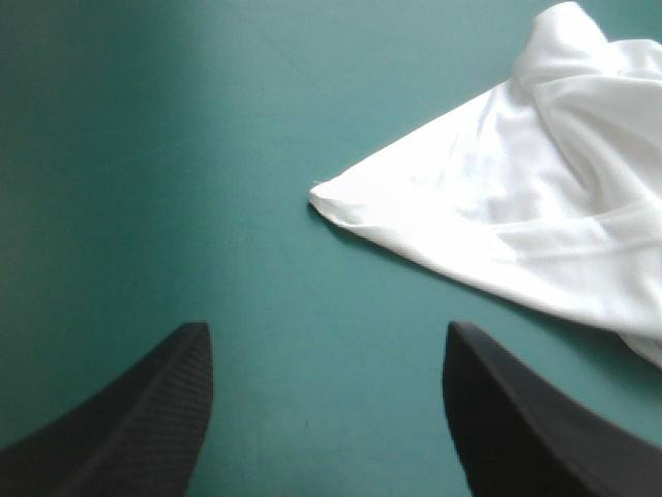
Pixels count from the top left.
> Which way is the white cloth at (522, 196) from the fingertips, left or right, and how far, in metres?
About 0.121 m to the right, I think.
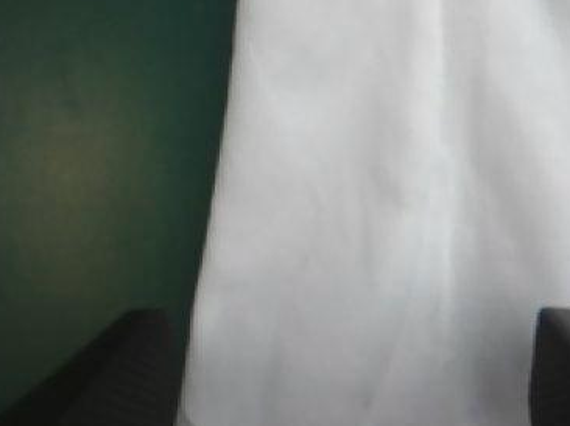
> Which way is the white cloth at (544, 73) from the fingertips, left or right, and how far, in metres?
About 0.035 m to the right, I think.
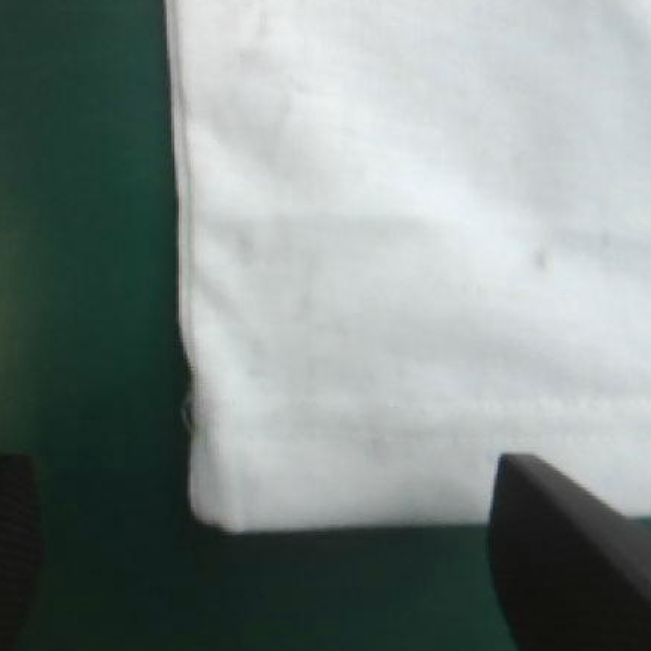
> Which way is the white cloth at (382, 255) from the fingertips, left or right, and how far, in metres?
About 0.022 m to the right, I think.
